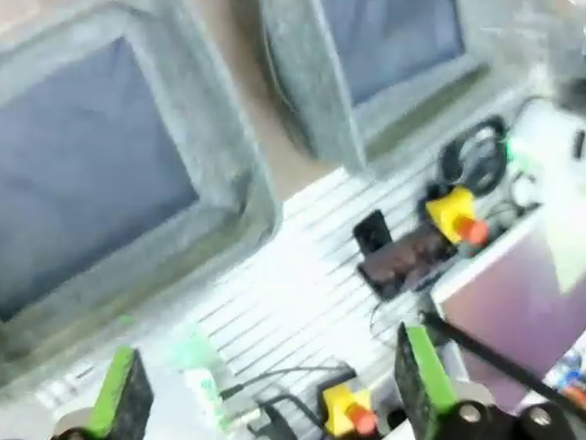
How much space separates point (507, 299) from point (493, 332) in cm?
7.1

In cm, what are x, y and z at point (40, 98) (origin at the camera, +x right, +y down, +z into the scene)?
(-18.6, -9.2, 29.5)

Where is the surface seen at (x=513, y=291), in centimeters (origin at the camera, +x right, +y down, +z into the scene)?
(44.5, 13.9, 83.7)

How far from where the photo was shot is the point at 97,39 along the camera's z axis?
0.989 ft

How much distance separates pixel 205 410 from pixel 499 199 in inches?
25.55

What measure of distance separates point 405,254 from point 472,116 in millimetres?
266

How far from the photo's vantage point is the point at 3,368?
0.298 meters

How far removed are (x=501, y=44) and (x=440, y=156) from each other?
0.279 metres

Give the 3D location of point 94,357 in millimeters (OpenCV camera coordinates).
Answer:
(-144, 102, 303)

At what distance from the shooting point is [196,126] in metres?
0.357

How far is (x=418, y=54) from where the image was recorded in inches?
17.77

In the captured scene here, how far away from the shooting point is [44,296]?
33.8 centimetres

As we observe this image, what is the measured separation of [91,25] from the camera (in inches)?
11.52

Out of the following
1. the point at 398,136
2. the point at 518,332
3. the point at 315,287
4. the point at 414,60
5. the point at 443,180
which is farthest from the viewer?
the point at 518,332

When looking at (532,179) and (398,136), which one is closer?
(398,136)

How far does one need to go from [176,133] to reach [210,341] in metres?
0.338

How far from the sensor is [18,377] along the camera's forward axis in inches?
11.18

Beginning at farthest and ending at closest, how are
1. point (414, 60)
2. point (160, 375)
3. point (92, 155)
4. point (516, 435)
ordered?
1. point (160, 375)
2. point (414, 60)
3. point (92, 155)
4. point (516, 435)

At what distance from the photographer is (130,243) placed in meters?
0.365

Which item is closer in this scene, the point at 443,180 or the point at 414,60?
the point at 414,60

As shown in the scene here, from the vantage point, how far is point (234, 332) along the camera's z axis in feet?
2.027

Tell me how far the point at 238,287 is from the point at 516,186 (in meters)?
0.570

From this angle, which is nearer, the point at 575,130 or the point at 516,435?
the point at 516,435
